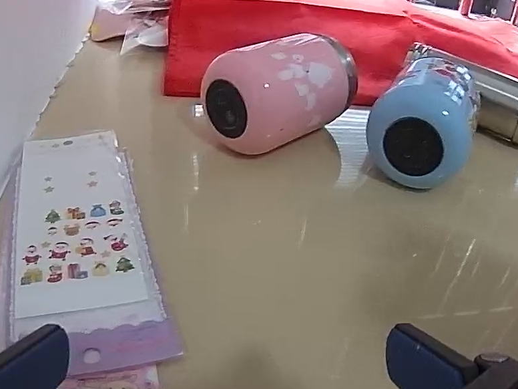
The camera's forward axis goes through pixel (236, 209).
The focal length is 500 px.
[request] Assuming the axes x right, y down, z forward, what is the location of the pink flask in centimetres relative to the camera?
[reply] (2.9, -8.0, 34.3)
